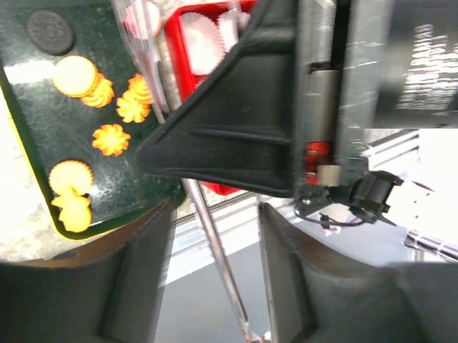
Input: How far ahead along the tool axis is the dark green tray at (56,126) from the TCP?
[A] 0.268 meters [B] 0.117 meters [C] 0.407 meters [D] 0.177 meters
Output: D
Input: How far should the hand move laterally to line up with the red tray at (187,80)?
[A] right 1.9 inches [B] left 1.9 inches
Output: B
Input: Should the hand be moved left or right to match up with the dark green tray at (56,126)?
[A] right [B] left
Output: B
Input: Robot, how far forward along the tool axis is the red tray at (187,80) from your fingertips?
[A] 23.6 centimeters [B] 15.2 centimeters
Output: A
